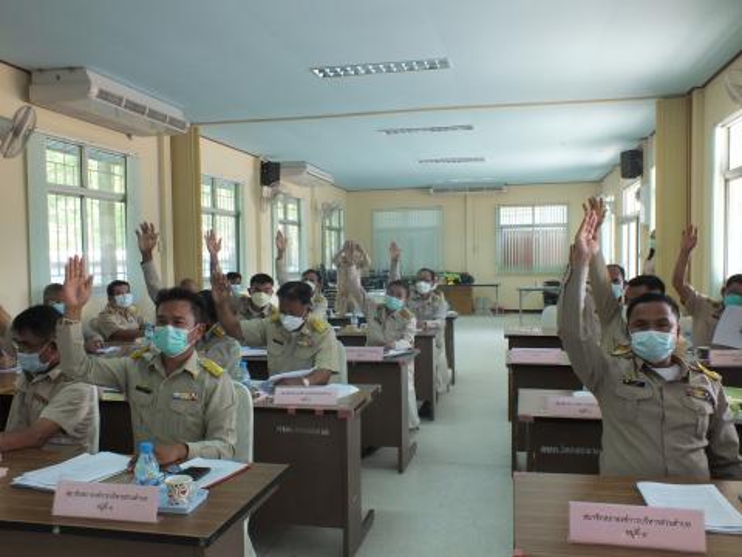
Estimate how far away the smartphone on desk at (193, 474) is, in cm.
176.8
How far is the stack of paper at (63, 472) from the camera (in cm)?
179.1
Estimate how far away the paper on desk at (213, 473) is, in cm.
181.3
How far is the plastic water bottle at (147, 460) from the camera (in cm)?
164.9
